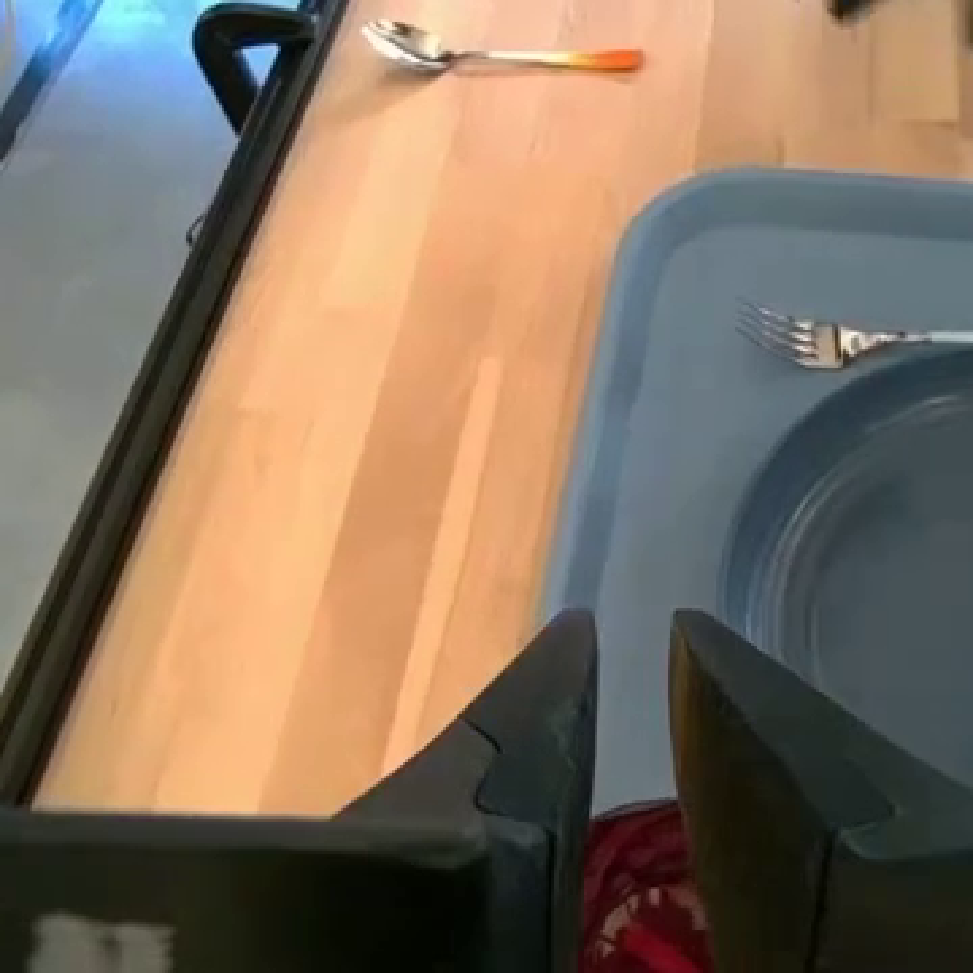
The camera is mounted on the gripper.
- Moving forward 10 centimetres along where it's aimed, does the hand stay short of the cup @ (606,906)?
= No
